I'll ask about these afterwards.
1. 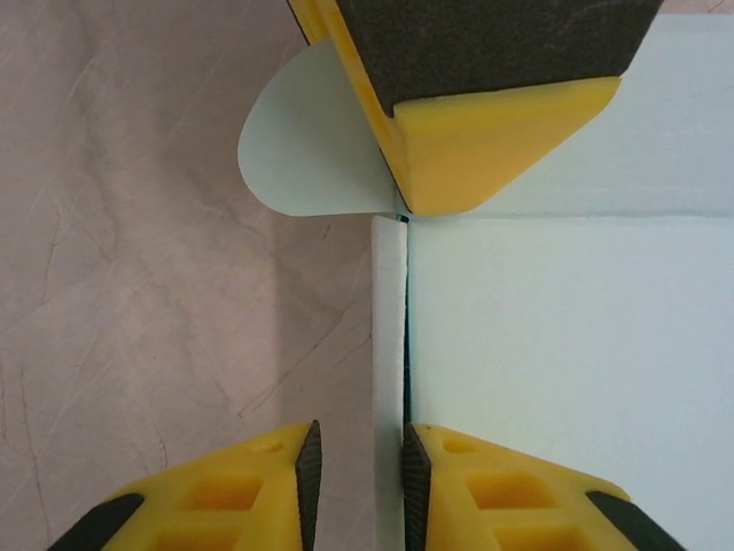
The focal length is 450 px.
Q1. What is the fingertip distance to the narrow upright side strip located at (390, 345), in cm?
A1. 2.2 cm

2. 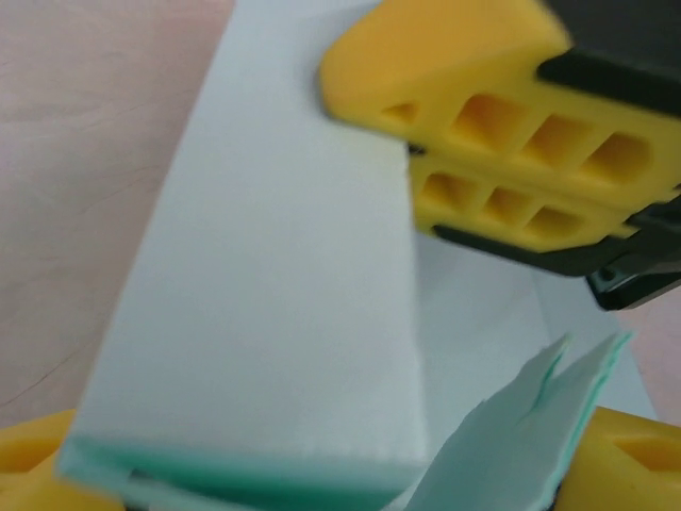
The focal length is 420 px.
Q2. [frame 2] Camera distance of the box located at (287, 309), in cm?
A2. 5.3 cm

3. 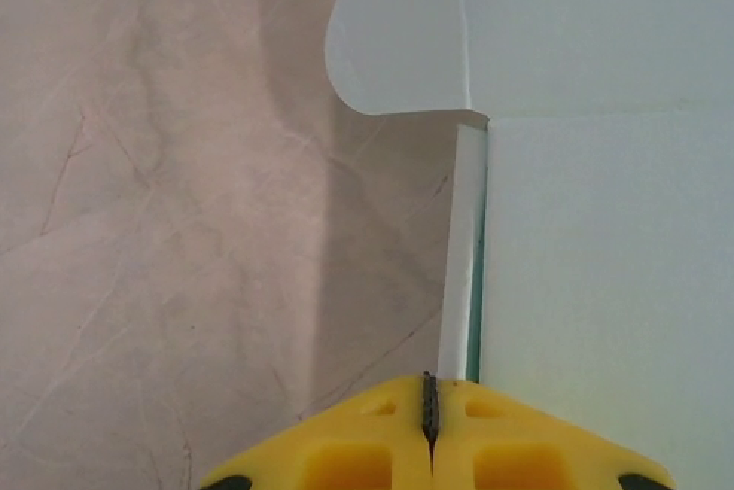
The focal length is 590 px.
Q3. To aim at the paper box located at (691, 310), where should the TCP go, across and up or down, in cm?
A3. 3.7 cm to the right, 2.0 cm up

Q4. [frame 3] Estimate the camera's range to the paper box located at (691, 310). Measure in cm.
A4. 8.4 cm

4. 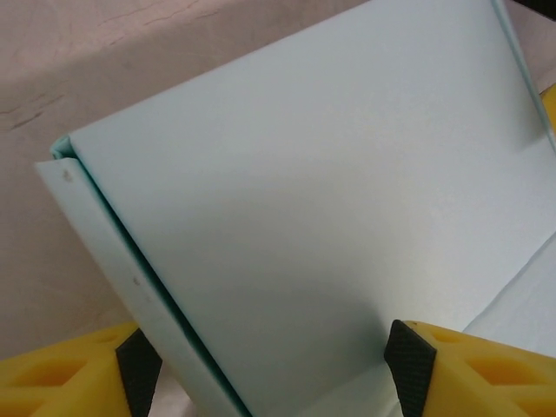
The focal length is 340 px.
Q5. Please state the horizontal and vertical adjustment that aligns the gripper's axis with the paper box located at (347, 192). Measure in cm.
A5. 2.1 cm to the right, 3.4 cm up

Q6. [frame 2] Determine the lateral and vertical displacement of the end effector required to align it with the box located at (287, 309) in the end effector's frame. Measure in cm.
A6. 0.7 cm to the left, 4.3 cm up

